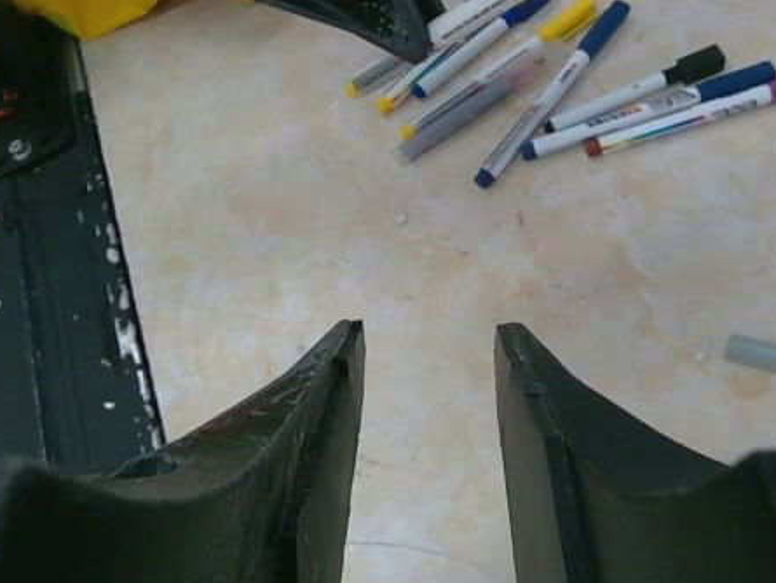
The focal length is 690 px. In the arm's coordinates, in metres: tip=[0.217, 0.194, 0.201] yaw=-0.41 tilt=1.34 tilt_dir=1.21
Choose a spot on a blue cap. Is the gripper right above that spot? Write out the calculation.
Blue cap: pixel (761, 72)
Where the gripper would land: (522, 468)
Offset right in the picture ~ 0.140 m
Offset up in the picture ~ 0.195 m
Picture right, in the arm's axes = (cos(yaw), sin(yaw)) = (cos(-0.41), sin(-0.41)) = (0.917, -0.399)
Picture up, in the arm's axes = (-sin(yaw), cos(yaw)) = (0.399, 0.917)
Move = offset right * picture right + offset up * picture up = 0.140 * (0.917, -0.399) + 0.195 * (0.399, 0.917) = (0.206, 0.123) m
Goal = tip + move = (0.217, 0.194) + (0.206, 0.123) = (0.423, 0.317) m
Distance to move = sqrt(0.206**2 + 0.123**2) = 0.240 m
Lined up (within 0.02 m)? 0.240 >= 0.02, so no
